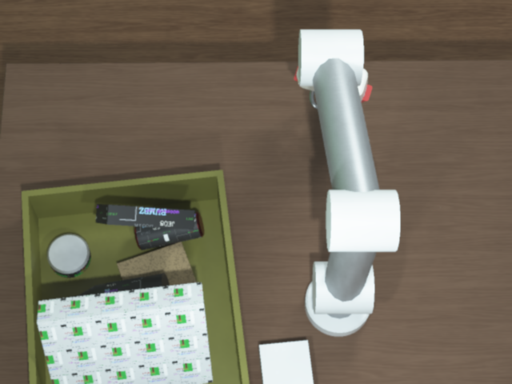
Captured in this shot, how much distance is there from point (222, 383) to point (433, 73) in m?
0.837

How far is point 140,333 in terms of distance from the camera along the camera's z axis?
1.887 m

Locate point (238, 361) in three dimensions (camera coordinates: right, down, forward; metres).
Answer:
(-0.033, 0.322, 2.013)

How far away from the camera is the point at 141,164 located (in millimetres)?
2251

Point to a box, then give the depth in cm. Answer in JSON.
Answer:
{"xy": [145, 217], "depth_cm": 198.7}

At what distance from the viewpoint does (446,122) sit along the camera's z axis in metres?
2.305

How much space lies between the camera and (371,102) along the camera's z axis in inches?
91.38

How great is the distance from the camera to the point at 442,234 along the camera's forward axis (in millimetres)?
2202

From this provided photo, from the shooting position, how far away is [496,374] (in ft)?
6.844

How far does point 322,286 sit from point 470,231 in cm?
40.3

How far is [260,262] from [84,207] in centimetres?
37.8

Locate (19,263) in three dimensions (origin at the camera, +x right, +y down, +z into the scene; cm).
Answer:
(-48.2, 14.6, 215.8)

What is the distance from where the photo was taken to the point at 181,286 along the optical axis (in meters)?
1.900

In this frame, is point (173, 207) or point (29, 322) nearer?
point (29, 322)

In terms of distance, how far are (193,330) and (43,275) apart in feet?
1.350

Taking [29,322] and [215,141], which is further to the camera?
[215,141]

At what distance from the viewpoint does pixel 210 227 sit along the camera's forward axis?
2194 mm

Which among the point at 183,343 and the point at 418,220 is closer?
the point at 183,343
